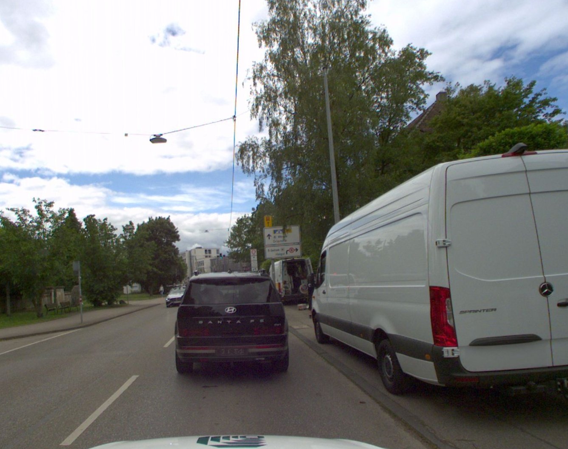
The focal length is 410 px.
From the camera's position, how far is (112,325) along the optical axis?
16774 millimetres

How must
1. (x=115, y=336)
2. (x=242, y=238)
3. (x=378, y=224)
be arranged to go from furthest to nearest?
(x=242, y=238)
(x=115, y=336)
(x=378, y=224)

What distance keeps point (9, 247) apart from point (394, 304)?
2093 cm

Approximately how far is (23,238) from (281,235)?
13800 millimetres

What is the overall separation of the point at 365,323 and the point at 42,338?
12.7m

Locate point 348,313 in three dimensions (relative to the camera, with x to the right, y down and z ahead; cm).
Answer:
(105, 149, 701)

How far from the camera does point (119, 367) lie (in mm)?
6907

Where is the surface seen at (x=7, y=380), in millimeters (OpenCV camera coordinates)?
(-4894, 2689, 6437)

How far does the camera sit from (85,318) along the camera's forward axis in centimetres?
2065

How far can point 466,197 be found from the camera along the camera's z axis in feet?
14.4

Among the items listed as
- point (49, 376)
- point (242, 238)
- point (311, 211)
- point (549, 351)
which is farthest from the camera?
point (242, 238)

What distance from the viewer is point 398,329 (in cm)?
499

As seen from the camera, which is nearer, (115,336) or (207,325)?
(207,325)

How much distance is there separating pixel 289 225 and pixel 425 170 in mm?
21071

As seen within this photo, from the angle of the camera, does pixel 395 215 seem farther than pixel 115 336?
No

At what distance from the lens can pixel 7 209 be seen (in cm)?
1943

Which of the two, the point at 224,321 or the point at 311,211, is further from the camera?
the point at 311,211

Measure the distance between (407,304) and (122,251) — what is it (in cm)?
3005

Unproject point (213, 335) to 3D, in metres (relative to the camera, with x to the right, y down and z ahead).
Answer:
(-1.07, 1.64, 5.97)

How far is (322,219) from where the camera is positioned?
69.0 ft

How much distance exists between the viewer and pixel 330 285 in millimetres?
8209

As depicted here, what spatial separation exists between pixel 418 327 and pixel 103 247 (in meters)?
31.7

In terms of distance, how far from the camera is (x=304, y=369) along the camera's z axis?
6913 millimetres
